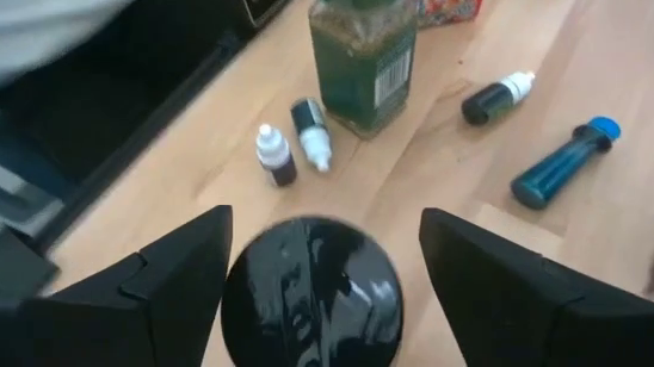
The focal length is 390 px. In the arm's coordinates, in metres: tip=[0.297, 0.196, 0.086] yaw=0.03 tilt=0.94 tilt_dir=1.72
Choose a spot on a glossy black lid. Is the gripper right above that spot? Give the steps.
Glossy black lid: at (313, 288)
Spot straight below the gripper: (350, 299)
Offset right in the image ~ -0.006 m
Offset up in the image ~ -0.021 m (as if seen from straight overhead; perspective puts the point's pixel above the landing spot)
Image right, in the arm's axes = (cos(yaw), sin(yaw)) = (cos(0.03), sin(0.03)) = (1.000, 0.030)
Image up, in the arm's axes = (-sin(yaw), cos(yaw)) = (-0.030, 1.000)
Move = offset right * image right + offset up * image up = -0.006 * (1.000, 0.030) + (-0.021) * (-0.030, 1.000) = (-0.005, -0.021) m
Target = tip + move = (0.297, 0.196) + (-0.005, -0.021) = (0.292, 0.175) m
Distance to move = sqrt((-0.005)**2 + (-0.021)**2) = 0.022 m
Lined up (within 0.02 m)? 0.022 >= 0.02, so no
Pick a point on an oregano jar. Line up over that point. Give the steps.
Oregano jar: at (363, 35)
Spot straight below the gripper: (350, 299)
Offset right in the image ~ 0.016 m
Offset up in the image ~ 0.099 m
Image right, in the arm's axes = (cos(yaw), sin(yaw)) = (cos(0.03), sin(0.03)) = (1.000, 0.030)
Image up, in the arm's axes = (-sin(yaw), cos(yaw)) = (-0.030, 1.000)
Move = offset right * image right + offset up * image up = 0.016 * (1.000, 0.030) + 0.099 * (-0.030, 1.000) = (0.013, 0.099) m
Target = tip + move = (0.297, 0.196) + (0.013, 0.099) = (0.310, 0.295) m
Distance to move = sqrt(0.013**2 + 0.099**2) = 0.100 m
Lined up to begin with (within 0.02 m)? 0.100 >= 0.02, so no
